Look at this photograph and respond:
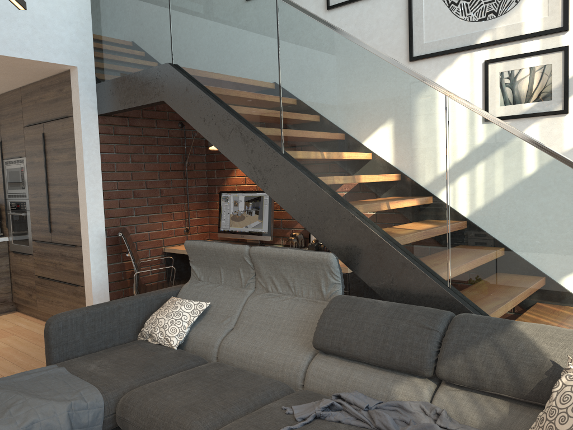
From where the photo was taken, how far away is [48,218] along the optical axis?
15.7 ft

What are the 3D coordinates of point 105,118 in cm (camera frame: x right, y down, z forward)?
(-161, -86, 442)

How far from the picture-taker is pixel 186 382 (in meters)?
2.44

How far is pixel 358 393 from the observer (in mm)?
2149

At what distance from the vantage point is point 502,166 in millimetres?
2227

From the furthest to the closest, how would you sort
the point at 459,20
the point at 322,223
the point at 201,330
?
the point at 459,20, the point at 201,330, the point at 322,223

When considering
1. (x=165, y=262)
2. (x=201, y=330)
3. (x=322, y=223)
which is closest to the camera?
(x=322, y=223)

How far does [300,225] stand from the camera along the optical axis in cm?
452

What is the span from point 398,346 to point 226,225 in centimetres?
296

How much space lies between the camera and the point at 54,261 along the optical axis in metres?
4.80

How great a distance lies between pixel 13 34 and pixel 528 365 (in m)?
4.09

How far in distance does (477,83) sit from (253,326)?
7.26ft

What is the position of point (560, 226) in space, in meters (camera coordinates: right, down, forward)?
(1.16, 0.05, 2.09)

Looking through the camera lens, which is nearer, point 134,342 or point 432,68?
point 134,342

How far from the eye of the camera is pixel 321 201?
2.85 metres

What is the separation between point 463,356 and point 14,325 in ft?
15.3

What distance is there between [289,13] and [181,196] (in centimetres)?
260

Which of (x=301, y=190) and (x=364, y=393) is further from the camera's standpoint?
(x=301, y=190)

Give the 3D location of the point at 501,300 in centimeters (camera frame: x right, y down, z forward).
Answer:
(99, 39, 228)

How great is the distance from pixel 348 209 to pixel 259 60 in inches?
44.9

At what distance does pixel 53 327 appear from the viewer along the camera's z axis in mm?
2813

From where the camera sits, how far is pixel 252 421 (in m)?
2.01

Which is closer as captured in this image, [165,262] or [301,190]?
[301,190]
